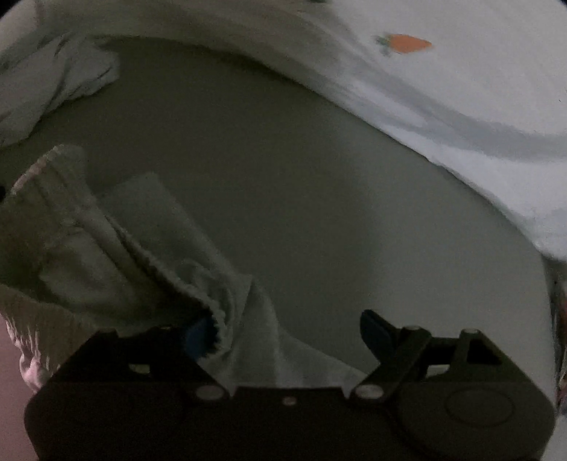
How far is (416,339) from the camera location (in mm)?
81

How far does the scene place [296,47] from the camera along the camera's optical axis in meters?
0.296

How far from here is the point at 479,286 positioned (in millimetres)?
272

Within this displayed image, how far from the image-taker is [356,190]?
270 millimetres

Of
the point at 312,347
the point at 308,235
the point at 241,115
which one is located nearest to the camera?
the point at 312,347

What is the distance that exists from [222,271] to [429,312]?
0.645 ft

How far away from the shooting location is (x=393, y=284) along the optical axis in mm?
229

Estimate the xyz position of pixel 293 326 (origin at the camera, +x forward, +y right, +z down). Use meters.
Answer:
(0.186, 0.007, 0.068)

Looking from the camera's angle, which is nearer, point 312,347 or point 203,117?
point 312,347

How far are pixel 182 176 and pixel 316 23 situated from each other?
0.241 m

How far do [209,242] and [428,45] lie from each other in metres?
0.320

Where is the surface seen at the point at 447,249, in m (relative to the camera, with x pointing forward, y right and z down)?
(0.276, 0.193, 0.020)

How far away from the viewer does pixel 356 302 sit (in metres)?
0.210

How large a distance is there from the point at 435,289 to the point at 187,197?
25.4cm

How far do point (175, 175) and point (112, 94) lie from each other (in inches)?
6.76

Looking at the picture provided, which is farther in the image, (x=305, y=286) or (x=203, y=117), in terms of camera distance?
(x=203, y=117)

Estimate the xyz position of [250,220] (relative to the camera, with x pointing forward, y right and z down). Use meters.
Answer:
(0.222, -0.027, -0.008)

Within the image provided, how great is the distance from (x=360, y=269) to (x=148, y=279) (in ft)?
0.552

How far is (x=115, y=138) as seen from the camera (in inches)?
9.09

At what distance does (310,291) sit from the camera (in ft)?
0.669

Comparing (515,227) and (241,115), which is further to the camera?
(515,227)

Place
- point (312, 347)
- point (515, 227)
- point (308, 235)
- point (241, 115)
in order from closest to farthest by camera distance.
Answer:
point (312, 347)
point (308, 235)
point (241, 115)
point (515, 227)

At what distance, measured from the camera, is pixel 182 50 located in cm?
33.2
